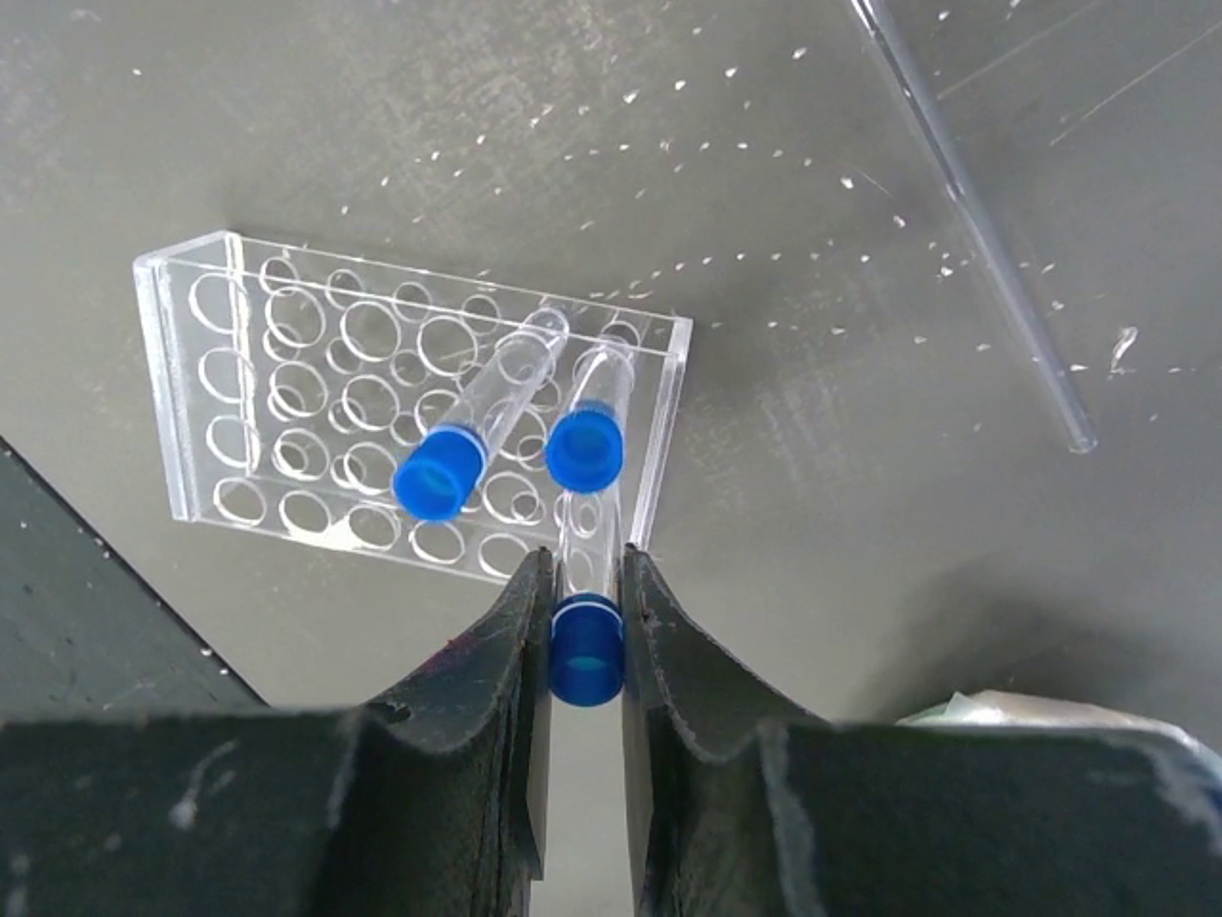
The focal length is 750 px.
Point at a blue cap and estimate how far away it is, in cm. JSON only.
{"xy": [440, 476], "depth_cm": 12.6}
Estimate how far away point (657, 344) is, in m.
0.203
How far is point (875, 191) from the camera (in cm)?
17.8
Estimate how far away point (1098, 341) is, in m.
0.186
